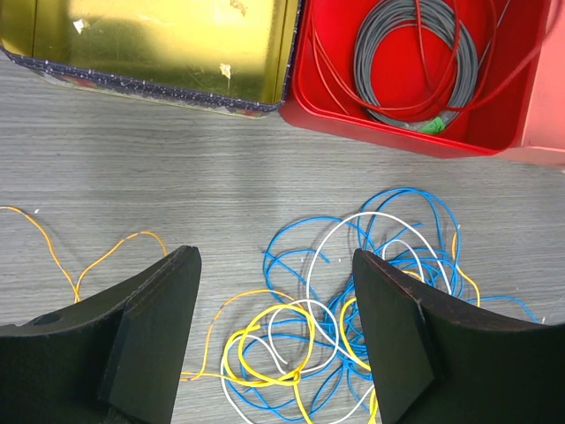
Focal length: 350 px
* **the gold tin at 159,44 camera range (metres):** 0.248
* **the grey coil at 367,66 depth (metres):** 0.282
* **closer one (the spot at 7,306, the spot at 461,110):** spot at 7,306
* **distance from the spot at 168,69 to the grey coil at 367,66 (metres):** 0.157
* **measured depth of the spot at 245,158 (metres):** 0.276
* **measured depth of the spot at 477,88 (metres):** 0.313
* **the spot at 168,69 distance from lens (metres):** 0.251
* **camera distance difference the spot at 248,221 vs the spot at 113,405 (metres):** 0.209
